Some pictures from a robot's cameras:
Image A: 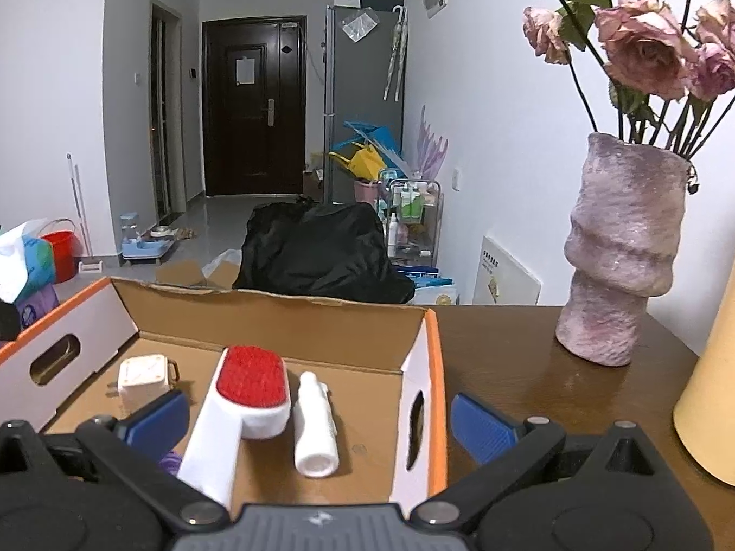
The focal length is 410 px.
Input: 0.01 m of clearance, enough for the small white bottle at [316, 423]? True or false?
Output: false
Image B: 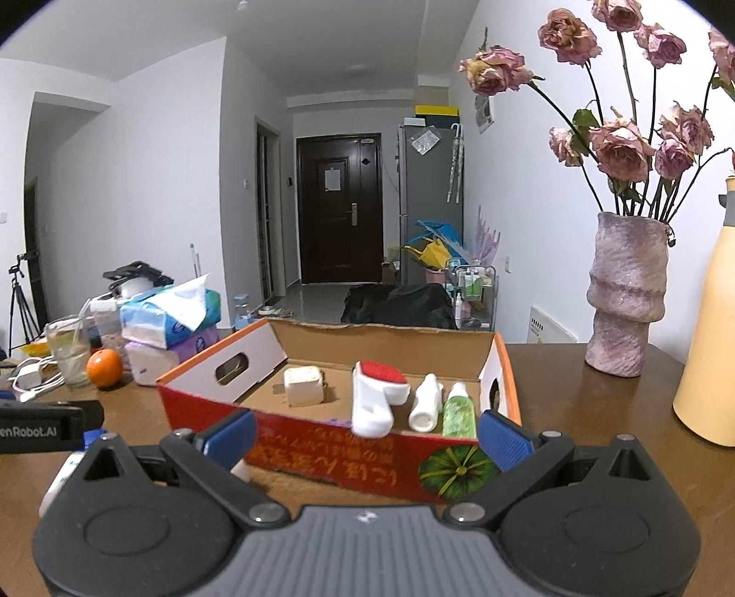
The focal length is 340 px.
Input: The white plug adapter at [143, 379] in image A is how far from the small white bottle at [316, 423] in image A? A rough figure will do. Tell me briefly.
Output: Around 0.14 m, point to point.
